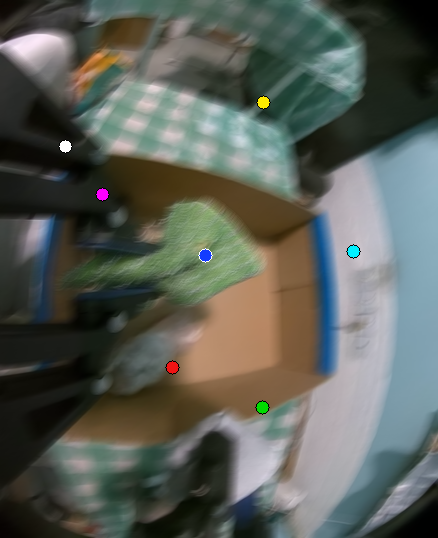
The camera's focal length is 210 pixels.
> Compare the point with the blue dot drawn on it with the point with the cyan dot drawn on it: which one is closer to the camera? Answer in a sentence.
The point with the blue dot drawn on it is in front.
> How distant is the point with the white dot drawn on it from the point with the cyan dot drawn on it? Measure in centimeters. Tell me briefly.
90.3cm
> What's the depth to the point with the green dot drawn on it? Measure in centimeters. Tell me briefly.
About 16.2cm from the camera.
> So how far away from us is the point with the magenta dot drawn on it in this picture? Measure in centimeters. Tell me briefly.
Roughly 6.8cm from the viewpoint.
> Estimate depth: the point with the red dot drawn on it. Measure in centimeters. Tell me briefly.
23.5cm, roughly.
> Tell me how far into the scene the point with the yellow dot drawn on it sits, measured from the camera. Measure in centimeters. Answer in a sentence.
The camera is 41.6cm from the point with the yellow dot drawn on it.
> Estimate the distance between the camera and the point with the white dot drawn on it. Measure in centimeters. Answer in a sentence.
That's 4.4cm.
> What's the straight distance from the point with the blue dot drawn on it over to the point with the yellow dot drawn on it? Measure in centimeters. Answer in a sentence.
That's roughly 55.1cm.
